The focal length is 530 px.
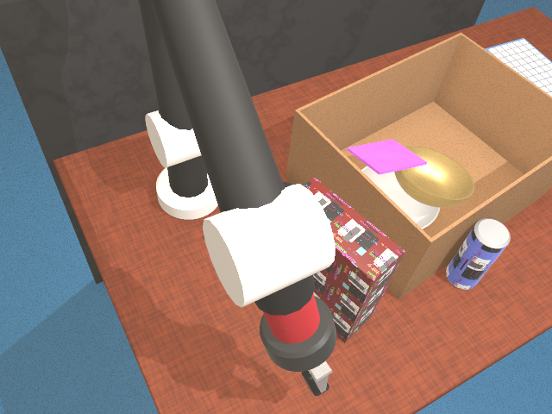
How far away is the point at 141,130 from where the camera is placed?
1.238 meters

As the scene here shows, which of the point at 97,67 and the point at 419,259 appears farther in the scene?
the point at 97,67

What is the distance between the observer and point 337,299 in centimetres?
73.8

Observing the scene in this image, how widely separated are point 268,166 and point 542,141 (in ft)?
2.258

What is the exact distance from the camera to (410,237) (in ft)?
2.447

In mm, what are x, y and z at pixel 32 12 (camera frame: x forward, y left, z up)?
(908, 416, 332)

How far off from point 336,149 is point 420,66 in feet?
1.030

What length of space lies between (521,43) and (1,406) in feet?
5.219

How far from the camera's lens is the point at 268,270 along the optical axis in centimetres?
44.8

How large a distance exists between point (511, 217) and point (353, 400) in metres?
0.462

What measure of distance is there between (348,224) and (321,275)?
3.55 inches

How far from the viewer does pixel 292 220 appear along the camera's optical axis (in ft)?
1.500

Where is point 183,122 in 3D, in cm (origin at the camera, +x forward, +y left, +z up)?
(76.3, 13.3, 12.2)

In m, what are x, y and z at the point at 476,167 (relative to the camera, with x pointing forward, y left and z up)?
(1.031, -0.389, 0.076)

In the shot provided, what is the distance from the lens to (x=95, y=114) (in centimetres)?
113.6

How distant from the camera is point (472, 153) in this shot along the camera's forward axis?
3.453 ft

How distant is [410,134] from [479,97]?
0.147m

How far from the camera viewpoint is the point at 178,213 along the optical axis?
0.894m

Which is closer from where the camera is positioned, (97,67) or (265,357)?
(265,357)

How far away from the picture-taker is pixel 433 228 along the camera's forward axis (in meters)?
0.936

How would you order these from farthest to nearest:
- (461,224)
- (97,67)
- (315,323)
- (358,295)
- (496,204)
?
(97,67) > (496,204) > (461,224) > (358,295) > (315,323)

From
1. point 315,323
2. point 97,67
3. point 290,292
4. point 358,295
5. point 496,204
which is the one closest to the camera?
point 290,292
